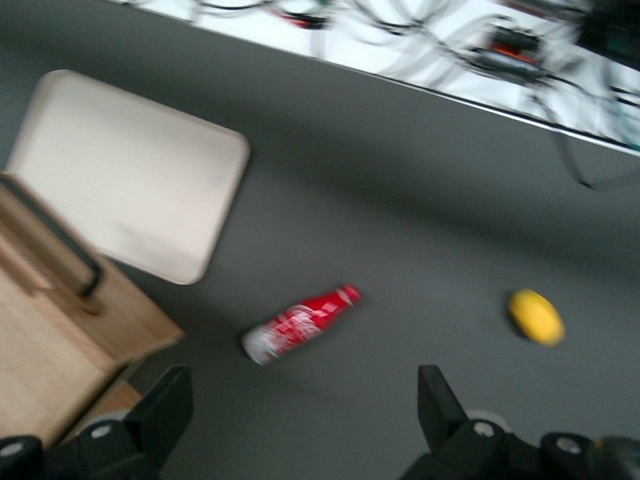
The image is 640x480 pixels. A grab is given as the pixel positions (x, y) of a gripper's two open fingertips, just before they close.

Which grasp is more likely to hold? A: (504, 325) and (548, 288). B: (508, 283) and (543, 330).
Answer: A

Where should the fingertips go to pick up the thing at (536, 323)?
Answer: [[515, 335], [555, 303]]

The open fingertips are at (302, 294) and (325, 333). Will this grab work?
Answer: Yes

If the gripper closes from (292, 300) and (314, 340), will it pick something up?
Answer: Yes

